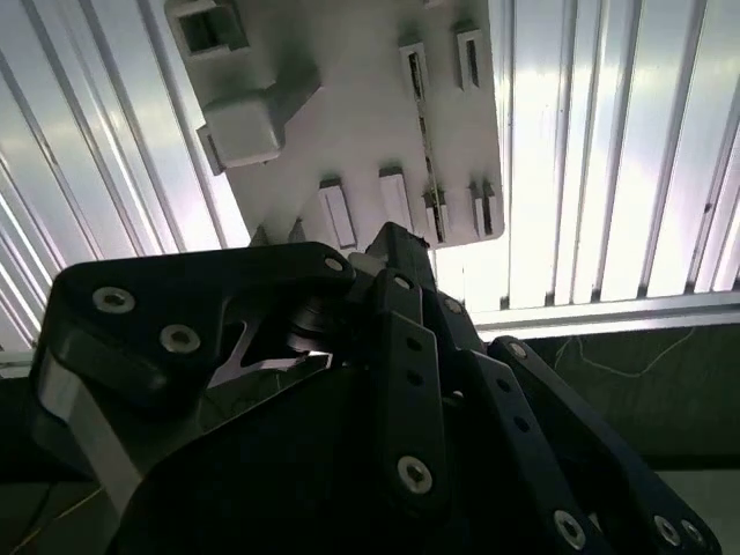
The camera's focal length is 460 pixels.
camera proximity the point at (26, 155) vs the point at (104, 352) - The point at (104, 352)
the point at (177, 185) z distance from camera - 369 mm
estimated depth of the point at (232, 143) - 203 mm
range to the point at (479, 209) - 337 mm
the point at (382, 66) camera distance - 308 mm
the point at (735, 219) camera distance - 361 mm
